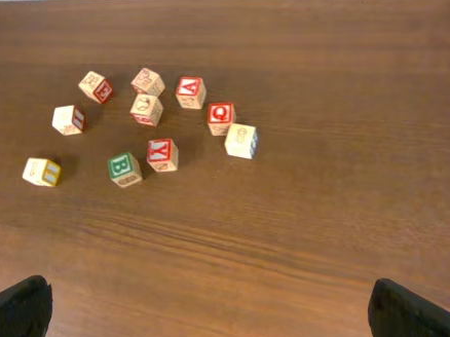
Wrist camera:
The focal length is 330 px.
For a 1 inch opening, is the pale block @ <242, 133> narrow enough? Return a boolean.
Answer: false
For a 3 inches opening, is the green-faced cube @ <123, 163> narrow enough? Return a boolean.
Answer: true
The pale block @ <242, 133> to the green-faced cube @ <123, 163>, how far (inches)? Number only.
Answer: 6.1
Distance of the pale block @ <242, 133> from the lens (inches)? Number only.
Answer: 16.0
